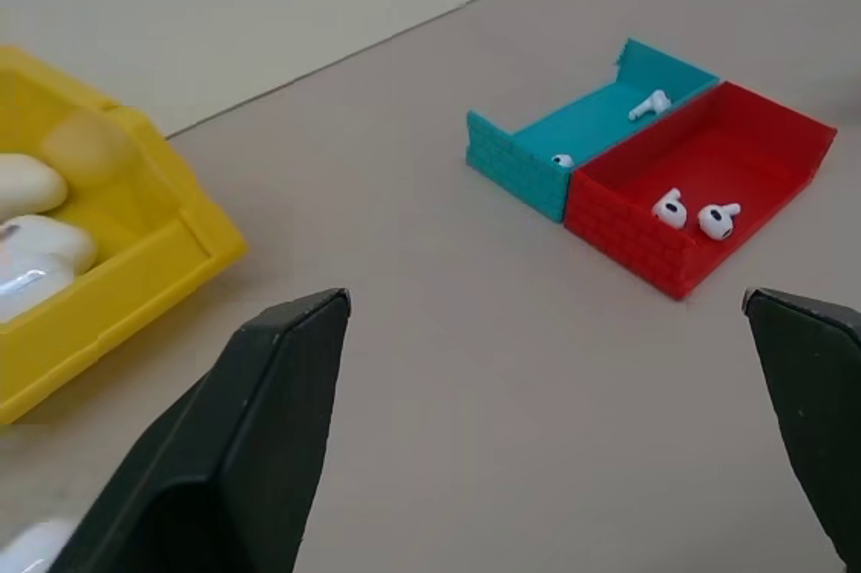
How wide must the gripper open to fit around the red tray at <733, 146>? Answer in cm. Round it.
8 cm
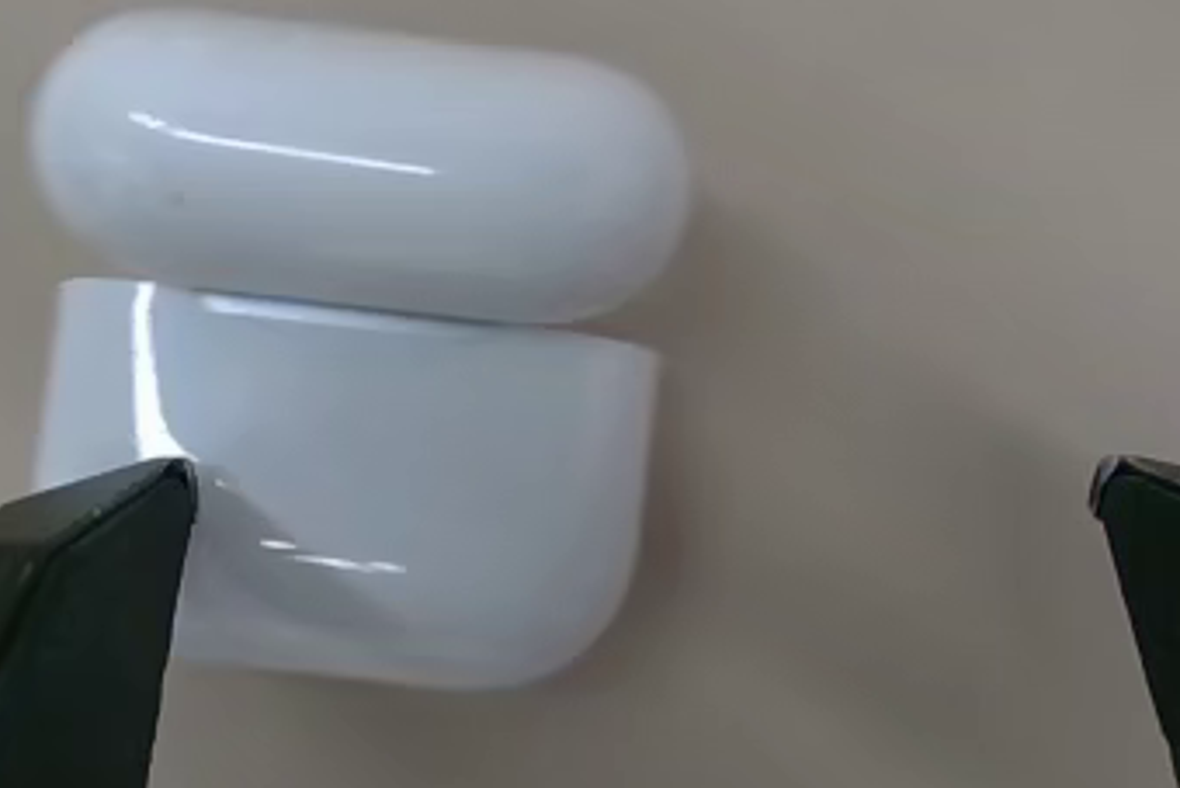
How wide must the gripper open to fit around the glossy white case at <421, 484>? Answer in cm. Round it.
3 cm
